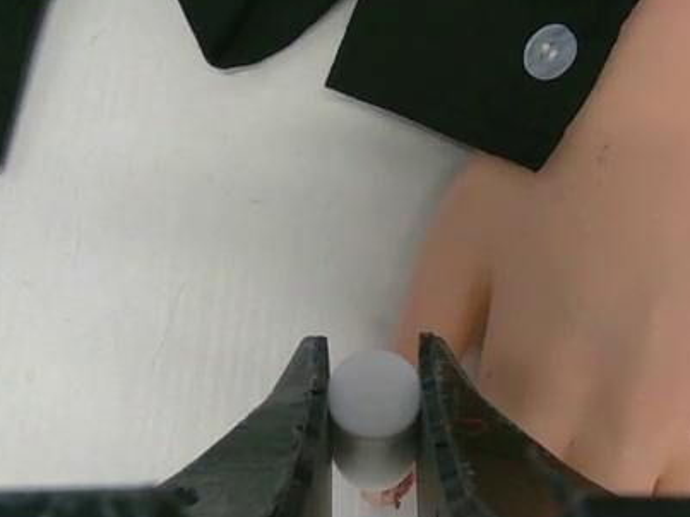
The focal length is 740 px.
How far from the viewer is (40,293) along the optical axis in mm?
214

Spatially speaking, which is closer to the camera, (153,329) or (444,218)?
(444,218)

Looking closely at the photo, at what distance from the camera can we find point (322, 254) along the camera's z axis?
194mm

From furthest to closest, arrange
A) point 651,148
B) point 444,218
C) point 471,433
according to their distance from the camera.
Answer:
point 444,218, point 651,148, point 471,433

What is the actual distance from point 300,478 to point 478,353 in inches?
3.92

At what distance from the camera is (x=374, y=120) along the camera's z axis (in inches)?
7.66

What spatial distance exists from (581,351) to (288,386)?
62 mm

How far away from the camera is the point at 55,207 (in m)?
0.215

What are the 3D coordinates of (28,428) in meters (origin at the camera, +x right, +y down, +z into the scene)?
(-0.088, 0.048, 0.210)

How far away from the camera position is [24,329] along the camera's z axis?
21.4 centimetres

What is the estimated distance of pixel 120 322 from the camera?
0.677 feet

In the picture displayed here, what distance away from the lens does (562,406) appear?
145 mm

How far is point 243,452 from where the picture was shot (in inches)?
3.45

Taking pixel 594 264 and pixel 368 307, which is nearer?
pixel 594 264

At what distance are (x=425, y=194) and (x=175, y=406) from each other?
0.286 ft

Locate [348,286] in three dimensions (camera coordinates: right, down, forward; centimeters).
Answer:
(0.1, 0.7, 19.2)

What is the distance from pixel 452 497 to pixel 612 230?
3.39 inches

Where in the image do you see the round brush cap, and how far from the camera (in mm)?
[372, 394], 116 mm
